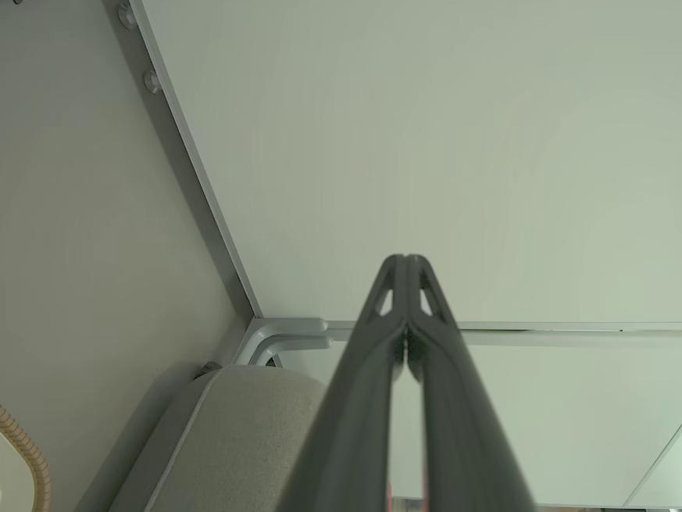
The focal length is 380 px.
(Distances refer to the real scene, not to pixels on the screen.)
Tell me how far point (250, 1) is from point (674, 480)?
180.0 centimetres

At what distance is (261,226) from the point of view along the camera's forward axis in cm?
80.3

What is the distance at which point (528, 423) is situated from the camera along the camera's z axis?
3.511ft

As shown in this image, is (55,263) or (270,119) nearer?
(55,263)

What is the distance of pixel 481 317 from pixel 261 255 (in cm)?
51.4

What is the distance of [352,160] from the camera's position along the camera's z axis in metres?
0.675

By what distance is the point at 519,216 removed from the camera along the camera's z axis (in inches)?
26.56

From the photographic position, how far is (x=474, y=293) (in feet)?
2.661

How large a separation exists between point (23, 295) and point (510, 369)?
965mm

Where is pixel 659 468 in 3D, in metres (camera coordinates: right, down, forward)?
(1.035, 0.702, 1.099)

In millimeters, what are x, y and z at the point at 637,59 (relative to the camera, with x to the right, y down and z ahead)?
(419, -281, 473)

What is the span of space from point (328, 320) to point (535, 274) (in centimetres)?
48.9

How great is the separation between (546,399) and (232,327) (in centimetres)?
86.1

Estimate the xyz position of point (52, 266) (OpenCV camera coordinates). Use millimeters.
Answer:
(-387, 14, 557)

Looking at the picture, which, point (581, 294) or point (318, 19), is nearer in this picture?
point (318, 19)

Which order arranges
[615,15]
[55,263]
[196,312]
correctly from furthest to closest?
[196,312] > [55,263] > [615,15]

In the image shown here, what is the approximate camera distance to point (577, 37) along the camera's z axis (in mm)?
479

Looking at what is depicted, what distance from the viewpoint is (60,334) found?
0.569 m

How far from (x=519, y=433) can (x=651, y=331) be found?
1.735ft

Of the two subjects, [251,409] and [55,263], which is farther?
[251,409]

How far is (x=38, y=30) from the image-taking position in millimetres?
524

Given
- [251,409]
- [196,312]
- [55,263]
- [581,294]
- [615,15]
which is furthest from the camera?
[196,312]

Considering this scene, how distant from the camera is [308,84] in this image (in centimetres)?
60.8
